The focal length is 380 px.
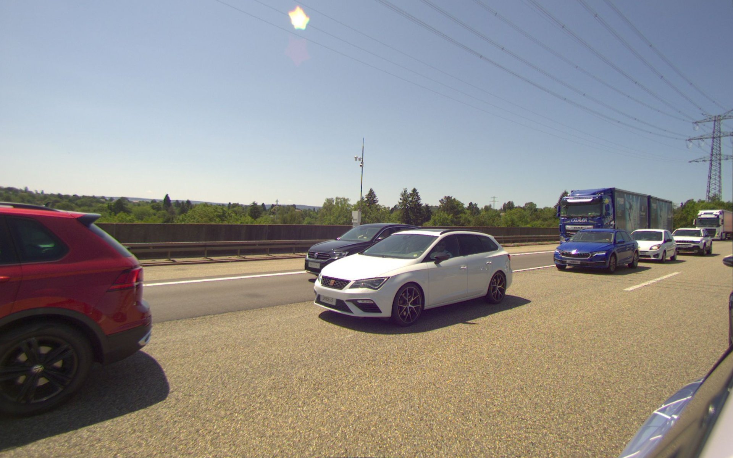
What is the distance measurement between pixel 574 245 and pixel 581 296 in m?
5.59

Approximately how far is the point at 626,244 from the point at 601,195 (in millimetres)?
10802

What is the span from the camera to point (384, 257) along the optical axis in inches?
241

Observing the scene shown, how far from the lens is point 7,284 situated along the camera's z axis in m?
2.86

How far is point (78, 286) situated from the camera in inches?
123

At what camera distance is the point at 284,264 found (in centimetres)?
1419

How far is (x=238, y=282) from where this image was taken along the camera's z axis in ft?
31.5

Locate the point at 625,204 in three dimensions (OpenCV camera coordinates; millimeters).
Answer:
(16955, -1284, 24391)

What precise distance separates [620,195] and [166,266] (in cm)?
2572

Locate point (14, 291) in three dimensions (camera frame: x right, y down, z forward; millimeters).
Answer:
(-2615, 486, 2855)

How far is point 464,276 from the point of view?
21.8 feet

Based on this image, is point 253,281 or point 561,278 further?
point 561,278

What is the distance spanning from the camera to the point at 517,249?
24.8m

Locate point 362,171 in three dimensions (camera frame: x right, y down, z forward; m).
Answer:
(0.07, -2.83, 20.80)

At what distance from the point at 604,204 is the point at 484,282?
19452mm

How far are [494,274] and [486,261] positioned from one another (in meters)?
0.39

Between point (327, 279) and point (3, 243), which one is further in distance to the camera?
point (327, 279)

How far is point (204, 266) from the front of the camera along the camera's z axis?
524 inches

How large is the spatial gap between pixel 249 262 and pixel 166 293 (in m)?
6.68

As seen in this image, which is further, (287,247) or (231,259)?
(287,247)

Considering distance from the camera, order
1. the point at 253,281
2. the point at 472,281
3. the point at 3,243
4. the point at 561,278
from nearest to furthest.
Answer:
1. the point at 3,243
2. the point at 472,281
3. the point at 253,281
4. the point at 561,278

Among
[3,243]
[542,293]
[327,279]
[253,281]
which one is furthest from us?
[253,281]

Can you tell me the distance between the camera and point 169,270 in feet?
39.1
